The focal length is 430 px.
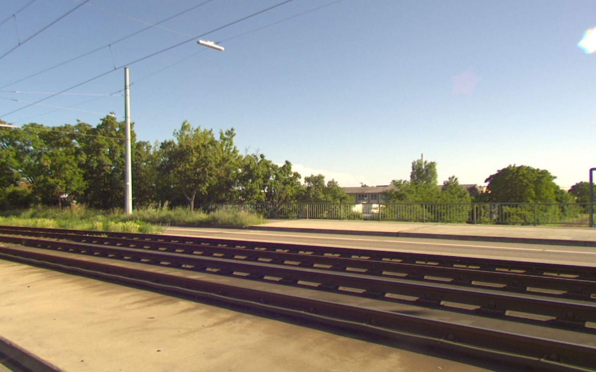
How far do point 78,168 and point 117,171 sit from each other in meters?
4.71

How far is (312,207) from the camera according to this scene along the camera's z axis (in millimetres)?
28530

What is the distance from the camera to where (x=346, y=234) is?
18.7 metres

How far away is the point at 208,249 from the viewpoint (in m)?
9.93

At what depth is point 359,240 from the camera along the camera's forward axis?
52.6 feet

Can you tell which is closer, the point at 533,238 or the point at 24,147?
the point at 533,238

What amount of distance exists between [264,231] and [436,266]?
45.0ft

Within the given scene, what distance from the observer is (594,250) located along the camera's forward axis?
1287 cm

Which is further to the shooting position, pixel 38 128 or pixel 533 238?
pixel 38 128

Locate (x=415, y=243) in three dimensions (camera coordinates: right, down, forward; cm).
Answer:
(394, 190, 1515)

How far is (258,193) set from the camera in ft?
108

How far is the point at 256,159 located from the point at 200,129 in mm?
8885

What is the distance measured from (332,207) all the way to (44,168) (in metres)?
31.9

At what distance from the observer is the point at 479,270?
797 centimetres

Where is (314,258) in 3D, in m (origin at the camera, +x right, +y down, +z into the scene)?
(0.30, 1.35, 8.26)

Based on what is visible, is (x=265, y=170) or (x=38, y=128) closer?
(x=265, y=170)

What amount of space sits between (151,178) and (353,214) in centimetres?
2305

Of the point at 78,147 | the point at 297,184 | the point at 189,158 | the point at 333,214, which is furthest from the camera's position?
the point at 78,147

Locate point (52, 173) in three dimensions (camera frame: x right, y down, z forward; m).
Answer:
(-21.44, -1.06, 35.56)

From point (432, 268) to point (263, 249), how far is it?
4.28 meters

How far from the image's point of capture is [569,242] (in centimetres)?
1431

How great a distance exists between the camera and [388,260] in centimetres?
909

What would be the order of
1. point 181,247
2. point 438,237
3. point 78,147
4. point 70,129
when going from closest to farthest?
point 181,247 < point 438,237 < point 78,147 < point 70,129
